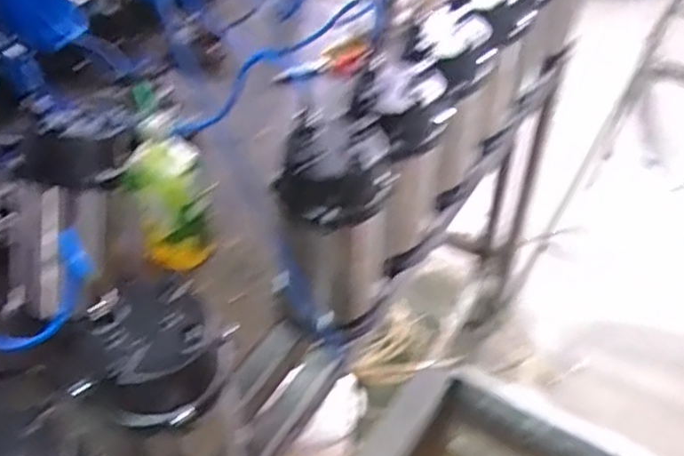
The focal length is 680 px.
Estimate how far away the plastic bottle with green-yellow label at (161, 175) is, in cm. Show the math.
Edge pixels: (141, 81), (185, 272)
Physical size ≈ 27.0 cm
Apparent size = √((185 - 141)² + (272 - 81)²) = 196 px
Depth = focal length × physical size / apparent size = 680 × 27.0 / 196 = 93.7 cm
